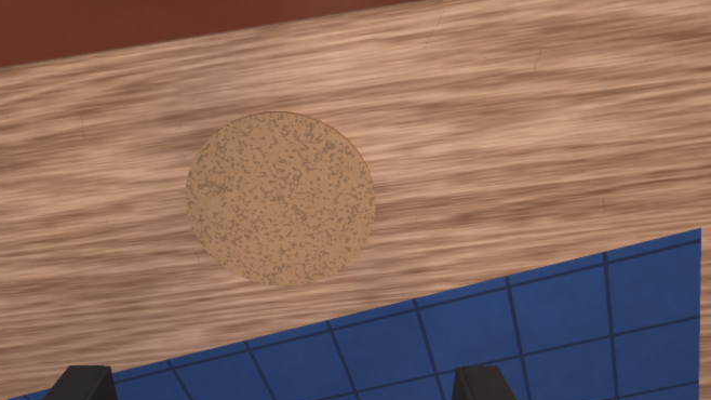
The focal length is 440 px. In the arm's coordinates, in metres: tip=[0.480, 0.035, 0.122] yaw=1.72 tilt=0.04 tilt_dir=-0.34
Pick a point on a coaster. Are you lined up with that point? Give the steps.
Coaster: at (280, 198)
Going straight down, the gripper lands at: (308, 196)
Offset right in the picture ≈ -0.013 m
Offset up in the picture ≈ -0.001 m
Picture right, in the arm's axes = (cos(yaw), sin(yaw)) = (cos(1.72), sin(1.72)) = (-0.149, 0.989)
Picture up, in the arm's axes = (-sin(yaw), cos(yaw)) = (-0.989, -0.149)
Move = offset right * picture right + offset up * picture up = -0.013 * (-0.149, 0.989) + (-0.001) * (-0.989, -0.149) = (0.003, -0.013) m
Goal = tip + move = (0.480, 0.035) + (0.003, -0.013) = (0.483, 0.022) m
Length of the move = sqrt(0.003^2 + (-0.013)^2) = 0.013 m
Lined up (within 0.02 m)? 0.013 < 0.02, so yes
